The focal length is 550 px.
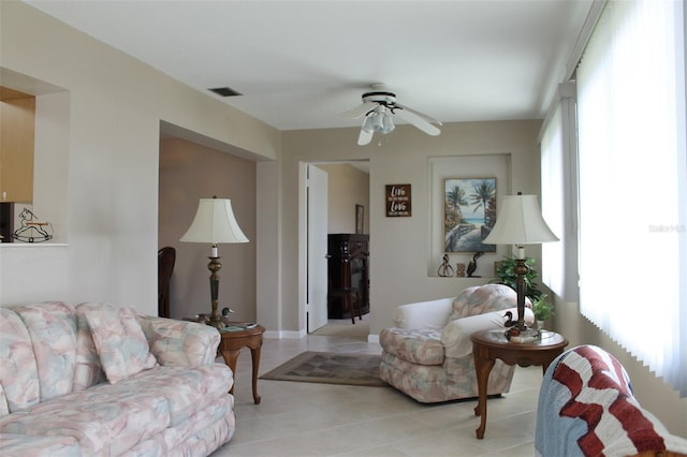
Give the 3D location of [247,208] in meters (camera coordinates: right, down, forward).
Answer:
(-1.19, -0.25, 6.82)

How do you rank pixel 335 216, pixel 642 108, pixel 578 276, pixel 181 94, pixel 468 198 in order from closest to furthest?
1. pixel 642 108
2. pixel 578 276
3. pixel 181 94
4. pixel 468 198
5. pixel 335 216

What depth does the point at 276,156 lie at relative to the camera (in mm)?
6582

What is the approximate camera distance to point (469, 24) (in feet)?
11.1

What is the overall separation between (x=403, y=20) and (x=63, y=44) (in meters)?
2.08

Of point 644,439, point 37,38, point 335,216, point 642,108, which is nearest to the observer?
point 644,439

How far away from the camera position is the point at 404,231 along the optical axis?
6.34 meters

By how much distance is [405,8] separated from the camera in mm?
3162

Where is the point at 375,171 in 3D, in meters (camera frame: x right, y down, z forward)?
(0.37, -0.67, 6.45)

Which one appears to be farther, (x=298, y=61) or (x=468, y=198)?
(x=468, y=198)

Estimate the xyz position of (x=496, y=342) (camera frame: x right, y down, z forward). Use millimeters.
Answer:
(912, 682, 3275)

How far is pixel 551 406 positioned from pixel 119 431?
5.54 feet

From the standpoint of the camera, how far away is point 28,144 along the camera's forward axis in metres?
3.52

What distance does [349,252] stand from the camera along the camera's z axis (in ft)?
27.1

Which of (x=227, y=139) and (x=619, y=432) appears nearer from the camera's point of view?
(x=619, y=432)

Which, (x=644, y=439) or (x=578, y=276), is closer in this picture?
(x=644, y=439)

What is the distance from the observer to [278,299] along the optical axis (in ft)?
21.7

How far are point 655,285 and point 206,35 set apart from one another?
295cm

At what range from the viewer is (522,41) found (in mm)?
3660

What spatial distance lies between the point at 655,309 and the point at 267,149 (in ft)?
16.2

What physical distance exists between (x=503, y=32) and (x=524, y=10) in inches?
13.1

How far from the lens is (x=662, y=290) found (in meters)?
1.92

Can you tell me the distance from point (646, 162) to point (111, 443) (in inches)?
93.2
